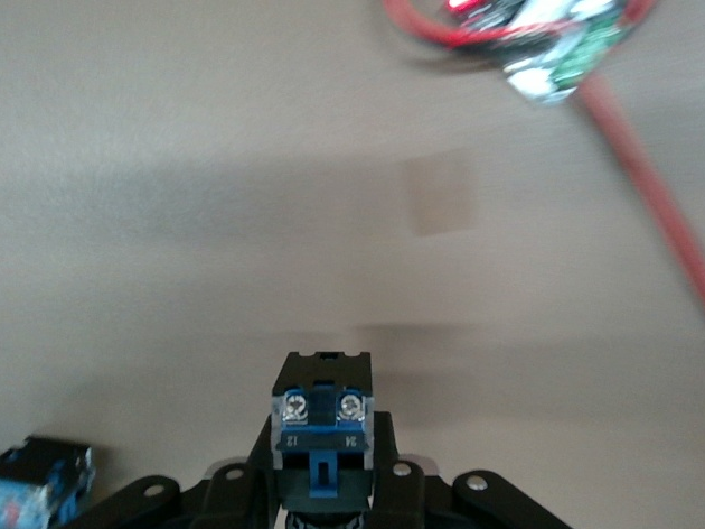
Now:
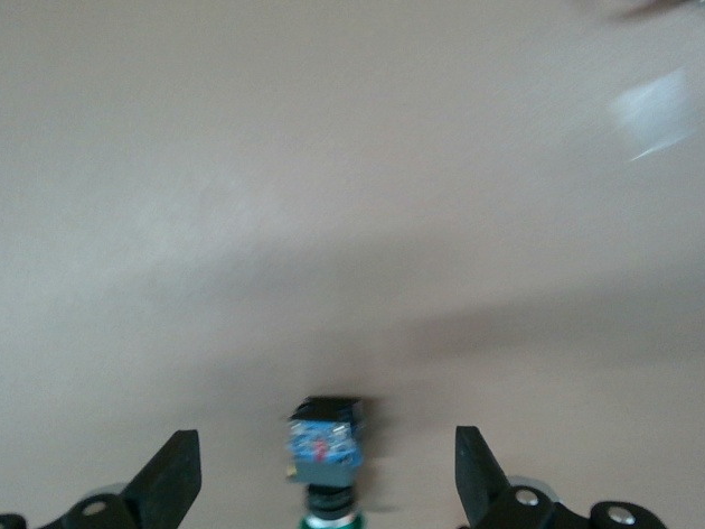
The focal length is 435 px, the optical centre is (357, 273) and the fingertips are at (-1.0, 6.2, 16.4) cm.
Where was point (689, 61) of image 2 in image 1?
[489, 139]
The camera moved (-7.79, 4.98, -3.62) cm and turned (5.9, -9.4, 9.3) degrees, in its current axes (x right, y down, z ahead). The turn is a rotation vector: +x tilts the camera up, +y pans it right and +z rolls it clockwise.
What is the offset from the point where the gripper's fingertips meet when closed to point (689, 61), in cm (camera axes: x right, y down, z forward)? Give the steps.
In image 1: (489, 139)
Lens distortion: small
Corrected for the turn = (489, 139) rotated by (-5.9, 9.4, -9.3) degrees = (545, 154)
Parallax in x = 545 - 689 = -144 px
Pixels from centre = 545 - 357 = 188 px
Depth = (focal length * move right - pixels from centre * move ahead) / parallax = (435 * (-7.79) - 188 * (-3.62)) / (-144) = (-3388.65 - (-680.56)) / (-144) = -2708.09 / (-144) = 18.8 cm
Right of the camera: about 14.5 cm
Down from the camera: about -9.3 cm
From the fingertips = (right, down, depth) - fingertips = (14.5, -9.3, 18.8) - (-1.0, 6.2, 16.4) = (15.5, -15.5, 2.4) cm
Between the fingers? no
